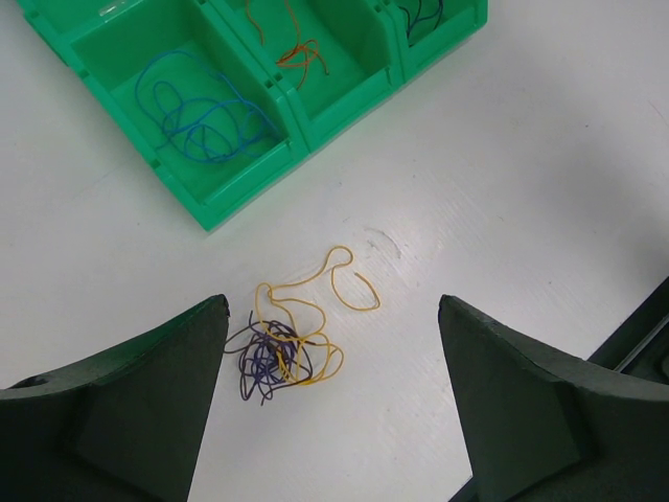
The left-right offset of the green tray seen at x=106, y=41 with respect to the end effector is 19.1 cm to the left.
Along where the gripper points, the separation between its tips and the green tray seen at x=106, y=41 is 27.1 cm.
